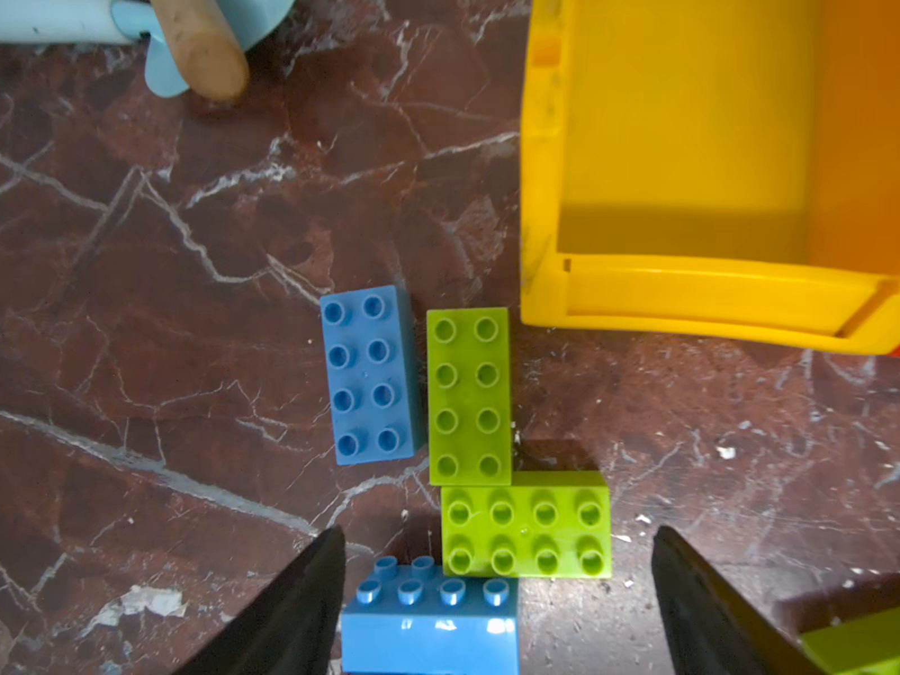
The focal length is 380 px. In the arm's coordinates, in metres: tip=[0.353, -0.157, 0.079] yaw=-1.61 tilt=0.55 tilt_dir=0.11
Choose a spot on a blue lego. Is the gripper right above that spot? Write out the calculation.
Blue lego: at (430, 619)
Spot straight below the gripper: (505, 489)
Offset right in the image ≈ -0.026 m
Offset up in the image ≈ -0.040 m
Image right, in the arm's axes = (cos(yaw), sin(yaw)) = (cos(-1.61), sin(-1.61)) = (-0.039, -0.999)
Image up, in the arm's axes = (-sin(yaw), cos(yaw)) = (0.999, -0.039)
Move = offset right · image right + offset up · image up = -0.026 · (-0.039, -0.999) + (-0.040) · (0.999, -0.039) = (-0.039, 0.028) m
Goal = tip + move = (0.353, -0.157) + (-0.039, 0.028) = (0.314, -0.129) m
Length of the move = √((-0.039)² + 0.028²) = 0.048 m
Lined up (within 0.02 m)? 0.048 ≥ 0.02, so no
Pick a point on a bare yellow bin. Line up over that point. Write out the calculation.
Bare yellow bin: at (689, 175)
Spot straight below the gripper: (505, 489)
Offset right in the image ≈ 0.077 m
Offset up in the image ≈ 0.117 m
Image right, in the arm's axes = (cos(yaw), sin(yaw)) = (cos(-1.61), sin(-1.61)) = (-0.039, -0.999)
Image up, in the arm's axes = (-sin(yaw), cos(yaw)) = (0.999, -0.039)
Move = offset right · image right + offset up · image up = 0.077 · (-0.039, -0.999) + 0.117 · (0.999, -0.039) = (0.114, -0.081) m
Goal = tip + move = (0.353, -0.157) + (0.114, -0.081) = (0.467, -0.238) m
Length of the move = √(0.114² + (-0.081)²) = 0.140 m
Lined up before moving (within 0.02 m)? 0.140 ≥ 0.02, so no
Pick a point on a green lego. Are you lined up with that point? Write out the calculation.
Green lego: at (525, 523)
Spot straight below the gripper: (505, 489)
Offset right in the image ≈ 0.008 m
Offset up in the image ≈ -0.012 m
Image right, in the arm's axes = (cos(yaw), sin(yaw)) = (cos(-1.61), sin(-1.61)) = (-0.039, -0.999)
Image up, in the arm's axes = (-sin(yaw), cos(yaw)) = (0.999, -0.039)
Move = offset right · image right + offset up · image up = 0.008 · (-0.039, -0.999) + (-0.012) · (0.999, -0.039) = (-0.012, -0.008) m
Goal = tip + move = (0.353, -0.157) + (-0.012, -0.008) = (0.341, -0.165) m
Length of the move = √((-0.012)² + (-0.008)²) = 0.014 m
Lined up (within 0.02 m)? 0.014 < 0.02, so yes
